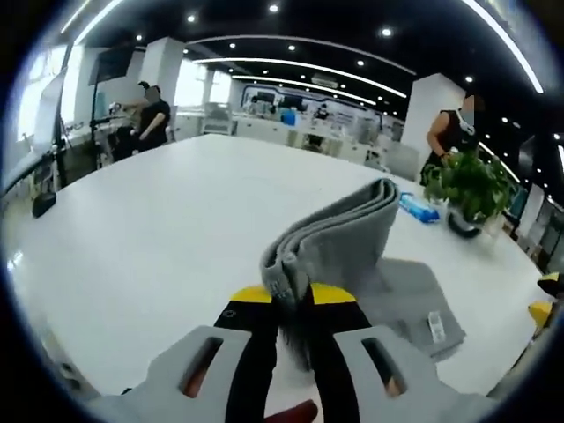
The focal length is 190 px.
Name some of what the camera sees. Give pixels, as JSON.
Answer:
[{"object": "person", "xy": [449, 132]}]

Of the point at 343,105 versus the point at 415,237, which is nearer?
the point at 415,237

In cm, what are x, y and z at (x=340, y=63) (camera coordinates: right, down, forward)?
(127.2, -352.4, 354.3)

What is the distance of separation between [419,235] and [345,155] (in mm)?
2561

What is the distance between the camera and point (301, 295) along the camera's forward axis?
108mm

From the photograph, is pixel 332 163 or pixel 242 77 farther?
pixel 242 77

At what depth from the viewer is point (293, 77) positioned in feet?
15.748

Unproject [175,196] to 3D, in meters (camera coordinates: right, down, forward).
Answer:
(-0.243, -0.019, 0.348)

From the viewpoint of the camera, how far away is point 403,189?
81.5 cm

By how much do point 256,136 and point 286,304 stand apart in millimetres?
2788

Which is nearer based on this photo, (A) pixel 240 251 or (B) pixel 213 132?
(A) pixel 240 251

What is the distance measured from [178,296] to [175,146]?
0.796 metres

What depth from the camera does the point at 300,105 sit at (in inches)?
199.59

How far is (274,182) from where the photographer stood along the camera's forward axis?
52.5 cm

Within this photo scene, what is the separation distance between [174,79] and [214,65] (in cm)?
175.0

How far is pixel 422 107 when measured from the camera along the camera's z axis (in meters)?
2.449

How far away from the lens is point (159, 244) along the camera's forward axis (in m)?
0.221

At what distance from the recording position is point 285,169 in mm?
666
